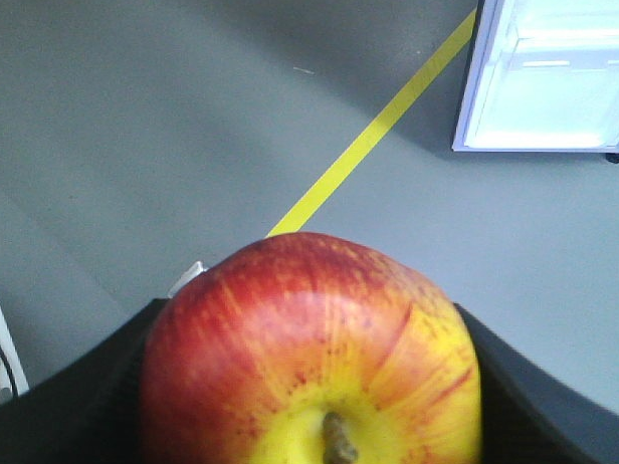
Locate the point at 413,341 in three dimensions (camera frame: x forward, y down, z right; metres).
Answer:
(0.092, 0.020, 0.019)

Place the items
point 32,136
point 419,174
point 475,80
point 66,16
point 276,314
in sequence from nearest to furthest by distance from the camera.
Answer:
point 276,314
point 475,80
point 419,174
point 32,136
point 66,16

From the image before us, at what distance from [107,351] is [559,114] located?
117.7cm

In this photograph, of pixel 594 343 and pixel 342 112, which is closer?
pixel 594 343

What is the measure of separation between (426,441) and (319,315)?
2.9 cm

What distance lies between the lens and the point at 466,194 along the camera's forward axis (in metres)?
1.243

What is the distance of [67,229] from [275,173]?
0.583m

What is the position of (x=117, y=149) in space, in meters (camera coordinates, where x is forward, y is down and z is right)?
(1.457, -0.244, -0.563)

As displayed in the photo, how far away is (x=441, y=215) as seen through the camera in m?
1.229

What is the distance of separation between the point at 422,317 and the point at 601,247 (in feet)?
4.032

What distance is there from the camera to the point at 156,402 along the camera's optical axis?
91 millimetres

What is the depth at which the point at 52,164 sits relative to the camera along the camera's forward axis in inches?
57.67

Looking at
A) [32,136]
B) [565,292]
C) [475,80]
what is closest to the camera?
[475,80]

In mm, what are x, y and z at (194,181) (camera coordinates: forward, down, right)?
(1371, -141, -317)

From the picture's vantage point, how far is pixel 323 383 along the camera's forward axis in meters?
0.089

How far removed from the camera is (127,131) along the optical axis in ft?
4.858

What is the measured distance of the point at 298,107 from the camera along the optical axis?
143.2 centimetres

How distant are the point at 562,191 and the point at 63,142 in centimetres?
139.1

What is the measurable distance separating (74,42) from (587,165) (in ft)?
5.339

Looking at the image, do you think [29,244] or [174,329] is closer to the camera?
[174,329]

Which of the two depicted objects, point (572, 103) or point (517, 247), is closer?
point (572, 103)

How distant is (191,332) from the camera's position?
91mm

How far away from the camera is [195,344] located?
9.0 centimetres
